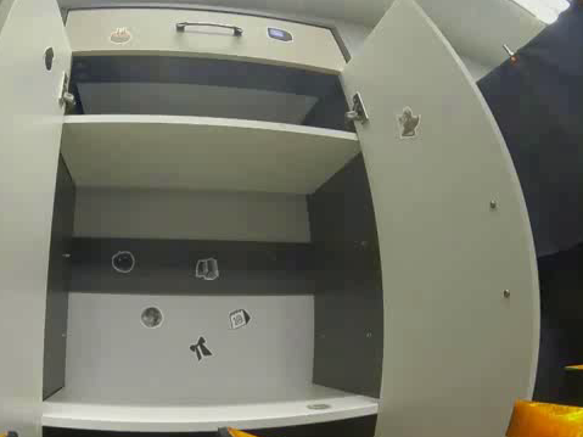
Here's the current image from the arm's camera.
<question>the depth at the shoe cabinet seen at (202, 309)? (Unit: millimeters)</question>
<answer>711 mm</answer>
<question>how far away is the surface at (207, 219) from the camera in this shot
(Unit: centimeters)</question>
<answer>76.4 cm</answer>
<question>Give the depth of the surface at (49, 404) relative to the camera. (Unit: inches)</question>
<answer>15.1 in</answer>
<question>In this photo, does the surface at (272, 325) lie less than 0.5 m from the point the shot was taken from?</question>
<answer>nope</answer>
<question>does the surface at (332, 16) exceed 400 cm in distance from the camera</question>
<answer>nope</answer>
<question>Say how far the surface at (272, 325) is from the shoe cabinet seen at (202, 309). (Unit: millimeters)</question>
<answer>148 mm</answer>
